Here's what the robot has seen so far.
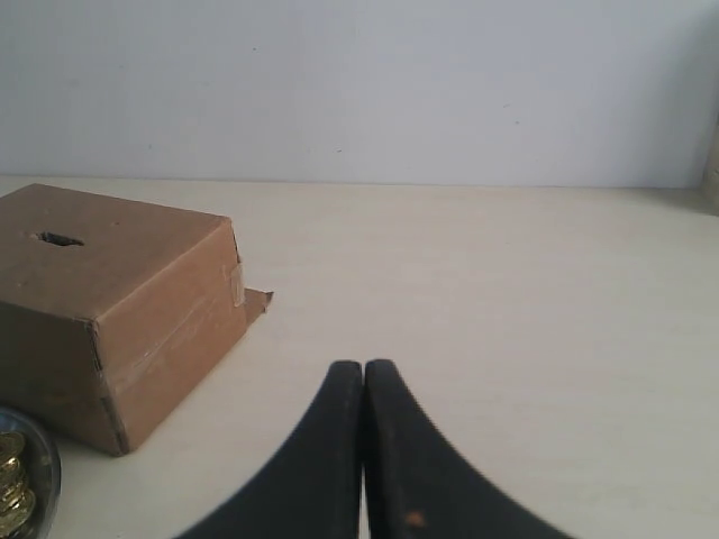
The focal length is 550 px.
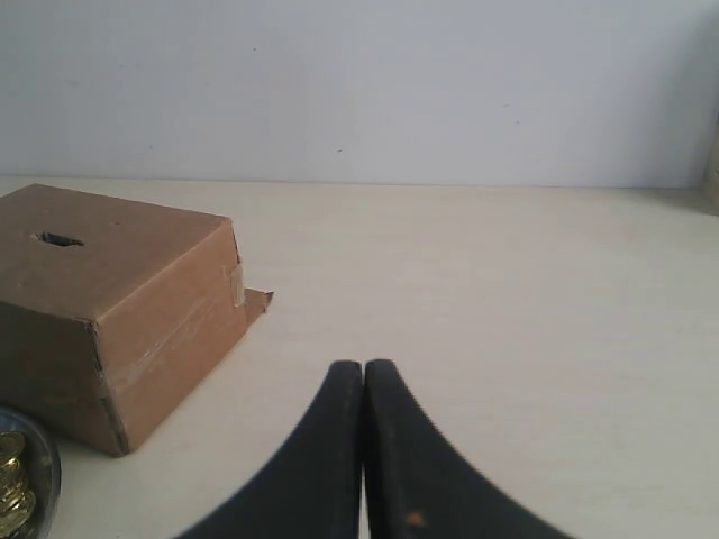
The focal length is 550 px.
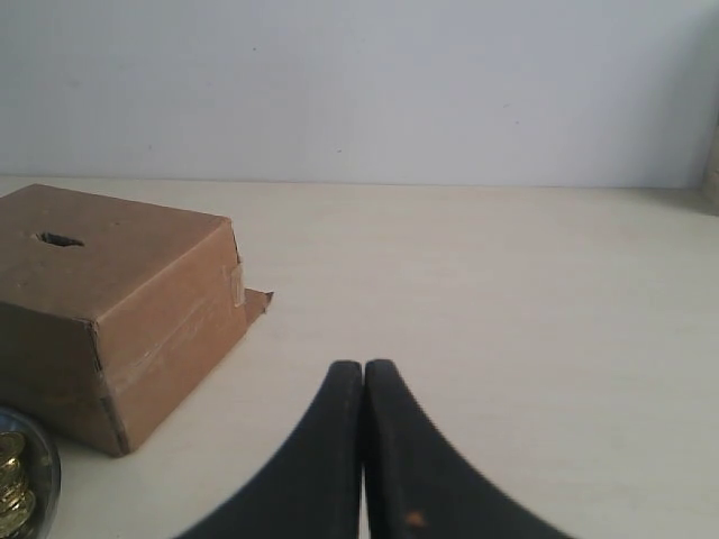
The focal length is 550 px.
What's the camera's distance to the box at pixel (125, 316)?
312 mm
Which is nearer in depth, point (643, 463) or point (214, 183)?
point (643, 463)
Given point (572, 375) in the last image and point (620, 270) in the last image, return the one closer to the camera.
point (572, 375) in the last image
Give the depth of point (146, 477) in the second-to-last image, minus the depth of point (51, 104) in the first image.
-365 mm
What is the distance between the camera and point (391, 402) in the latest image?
94 mm
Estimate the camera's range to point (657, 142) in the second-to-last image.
641 mm
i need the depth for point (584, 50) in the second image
597 mm
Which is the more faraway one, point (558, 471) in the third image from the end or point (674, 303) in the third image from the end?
point (674, 303) in the third image from the end
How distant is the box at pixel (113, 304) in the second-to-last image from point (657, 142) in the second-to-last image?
603 mm
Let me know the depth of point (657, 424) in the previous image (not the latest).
359 mm
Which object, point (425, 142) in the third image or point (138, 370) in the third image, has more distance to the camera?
point (425, 142) in the third image
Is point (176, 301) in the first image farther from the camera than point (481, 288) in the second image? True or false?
false
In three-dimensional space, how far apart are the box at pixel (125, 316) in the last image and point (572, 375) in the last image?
301 mm
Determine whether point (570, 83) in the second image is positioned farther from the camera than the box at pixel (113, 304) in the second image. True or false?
true
